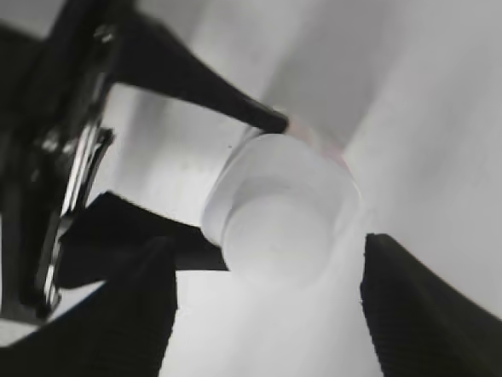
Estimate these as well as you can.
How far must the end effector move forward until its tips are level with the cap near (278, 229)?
about 23 millimeters
